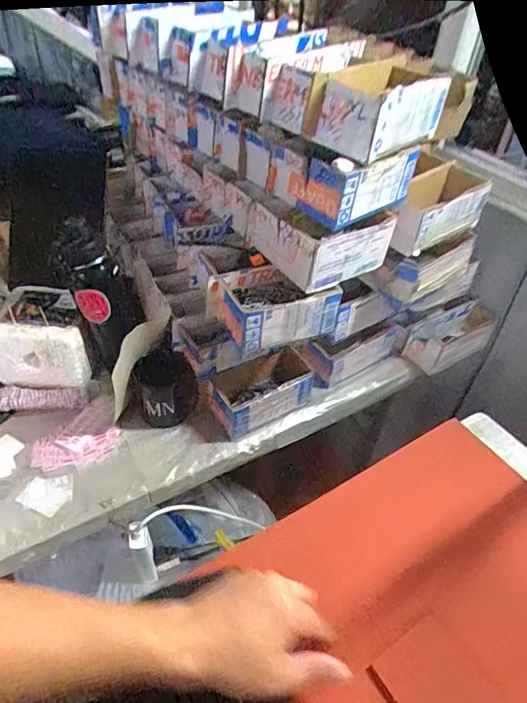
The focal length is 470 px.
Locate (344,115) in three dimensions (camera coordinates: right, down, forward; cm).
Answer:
(9.3, -27.3, 54.7)

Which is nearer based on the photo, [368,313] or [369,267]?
[369,267]

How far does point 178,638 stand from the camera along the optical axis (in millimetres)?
346

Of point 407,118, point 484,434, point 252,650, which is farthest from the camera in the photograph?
point 484,434

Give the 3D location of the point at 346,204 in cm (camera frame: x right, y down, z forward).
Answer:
(10.1, -18.0, 58.0)

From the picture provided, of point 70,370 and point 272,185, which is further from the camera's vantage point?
point 70,370

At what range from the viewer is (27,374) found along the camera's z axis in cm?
78.1

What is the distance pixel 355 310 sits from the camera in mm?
787

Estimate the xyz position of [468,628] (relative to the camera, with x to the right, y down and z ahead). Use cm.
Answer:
(19.4, 26.2, 44.8)

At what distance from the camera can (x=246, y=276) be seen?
67.2cm

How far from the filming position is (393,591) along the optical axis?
0.465 meters

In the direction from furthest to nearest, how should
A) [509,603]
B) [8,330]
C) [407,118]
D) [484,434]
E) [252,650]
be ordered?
[8,330] > [484,434] > [407,118] > [509,603] > [252,650]

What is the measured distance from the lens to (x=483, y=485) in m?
0.563

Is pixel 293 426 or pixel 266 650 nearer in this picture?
pixel 266 650

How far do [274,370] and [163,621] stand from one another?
518 millimetres

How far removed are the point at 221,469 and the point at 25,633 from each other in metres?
0.426

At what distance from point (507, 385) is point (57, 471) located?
814 millimetres

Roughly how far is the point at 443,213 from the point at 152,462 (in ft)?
1.851

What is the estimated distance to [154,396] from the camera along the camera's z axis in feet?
2.406

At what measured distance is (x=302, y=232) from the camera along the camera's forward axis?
23.87 inches

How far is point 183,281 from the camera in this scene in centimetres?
76.1

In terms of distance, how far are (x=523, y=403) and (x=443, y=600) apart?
56.3 centimetres

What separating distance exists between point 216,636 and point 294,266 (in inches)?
17.02
